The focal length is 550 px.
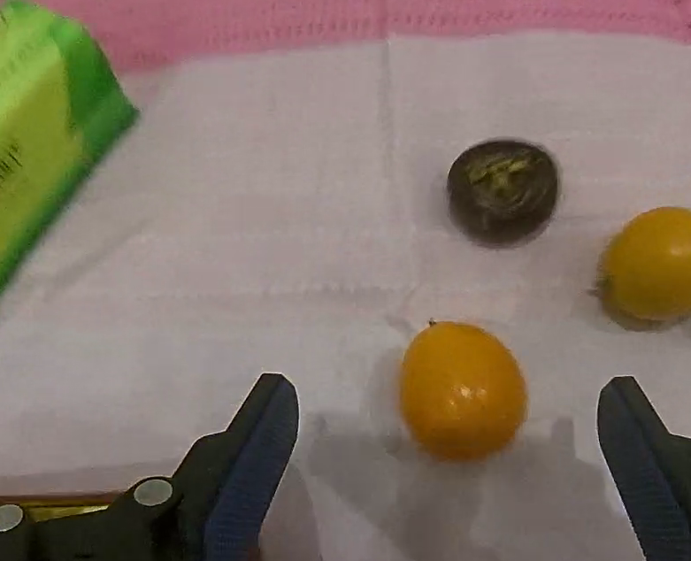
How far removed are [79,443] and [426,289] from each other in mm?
144

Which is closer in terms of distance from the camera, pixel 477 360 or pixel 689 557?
pixel 689 557

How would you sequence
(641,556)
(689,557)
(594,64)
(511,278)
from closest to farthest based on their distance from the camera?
(689,557) < (641,556) < (511,278) < (594,64)

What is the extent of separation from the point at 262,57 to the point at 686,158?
19.5cm

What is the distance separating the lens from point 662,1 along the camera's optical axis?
8.58 inches

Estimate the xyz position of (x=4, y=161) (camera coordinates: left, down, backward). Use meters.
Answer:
(0.143, -0.044, -0.189)

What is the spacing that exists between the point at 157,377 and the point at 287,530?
71 mm

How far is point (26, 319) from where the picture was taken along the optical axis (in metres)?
0.21

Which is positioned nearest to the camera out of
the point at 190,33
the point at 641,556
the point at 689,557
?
the point at 689,557

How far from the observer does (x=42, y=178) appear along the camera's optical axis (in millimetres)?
210

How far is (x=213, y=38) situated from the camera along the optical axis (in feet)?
0.83

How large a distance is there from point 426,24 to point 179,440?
0.20 meters

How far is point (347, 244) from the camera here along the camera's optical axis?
0.642 feet

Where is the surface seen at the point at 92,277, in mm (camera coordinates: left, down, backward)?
(107, 0, -211)

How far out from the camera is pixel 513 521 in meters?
0.15

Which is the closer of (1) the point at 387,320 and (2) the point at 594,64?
(1) the point at 387,320

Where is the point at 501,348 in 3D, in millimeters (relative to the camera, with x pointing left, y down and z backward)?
(-43, 19, -146)

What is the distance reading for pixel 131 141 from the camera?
0.24m

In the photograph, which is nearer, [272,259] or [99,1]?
[272,259]

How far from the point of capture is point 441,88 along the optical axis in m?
0.22

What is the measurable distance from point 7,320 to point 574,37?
0.948ft

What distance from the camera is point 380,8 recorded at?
0.792 feet
